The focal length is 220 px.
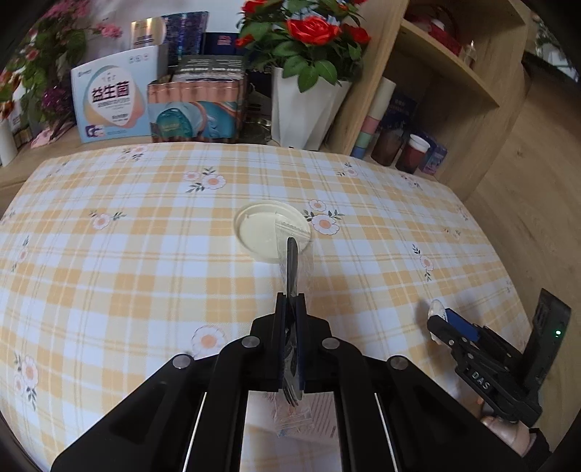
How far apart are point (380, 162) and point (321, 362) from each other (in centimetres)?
60.7

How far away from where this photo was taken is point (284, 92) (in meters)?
0.37

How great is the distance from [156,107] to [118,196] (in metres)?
0.22

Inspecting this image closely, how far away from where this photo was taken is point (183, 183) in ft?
0.97

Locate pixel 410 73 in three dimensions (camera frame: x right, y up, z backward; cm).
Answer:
(43.6, 60.2, -54.2)

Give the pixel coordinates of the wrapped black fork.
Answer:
[292,264]

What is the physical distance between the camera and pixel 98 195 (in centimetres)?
24.4

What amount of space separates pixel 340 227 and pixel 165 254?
22.7 cm

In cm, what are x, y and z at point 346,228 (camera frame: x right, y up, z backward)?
(8.0, 1.7, -30.6)

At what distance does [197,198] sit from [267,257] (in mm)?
133

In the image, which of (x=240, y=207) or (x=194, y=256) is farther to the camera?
(x=240, y=207)

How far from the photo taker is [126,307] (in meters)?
0.17

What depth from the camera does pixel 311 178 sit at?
37.2 cm

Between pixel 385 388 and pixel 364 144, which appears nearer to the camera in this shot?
pixel 385 388

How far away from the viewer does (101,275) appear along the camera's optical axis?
0.580ft

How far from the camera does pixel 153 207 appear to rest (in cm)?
25.4

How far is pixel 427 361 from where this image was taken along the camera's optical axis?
0.20 metres

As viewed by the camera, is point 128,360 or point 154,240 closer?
point 128,360
